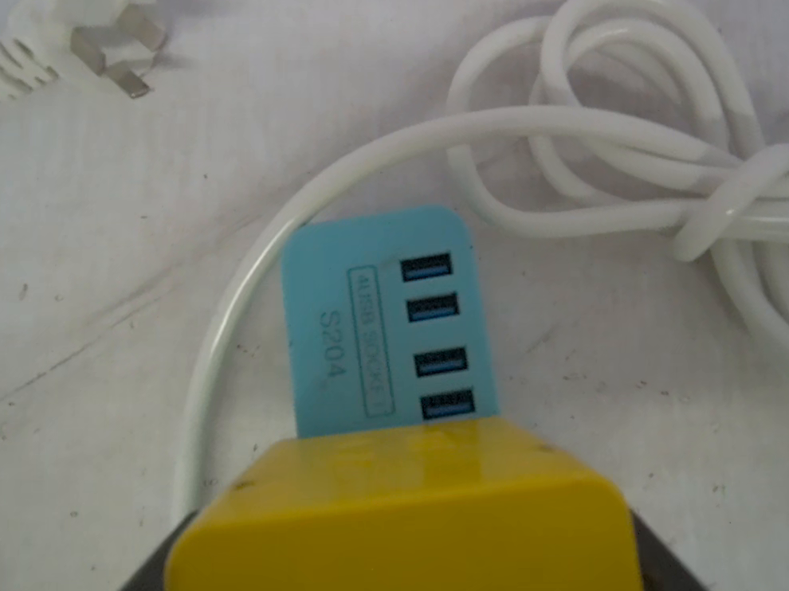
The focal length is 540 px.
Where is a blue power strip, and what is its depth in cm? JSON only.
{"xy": [380, 282], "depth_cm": 13.4}
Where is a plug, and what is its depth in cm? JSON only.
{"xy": [83, 27], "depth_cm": 15.2}
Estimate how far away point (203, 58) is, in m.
0.177
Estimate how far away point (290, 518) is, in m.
0.067
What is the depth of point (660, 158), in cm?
14.7
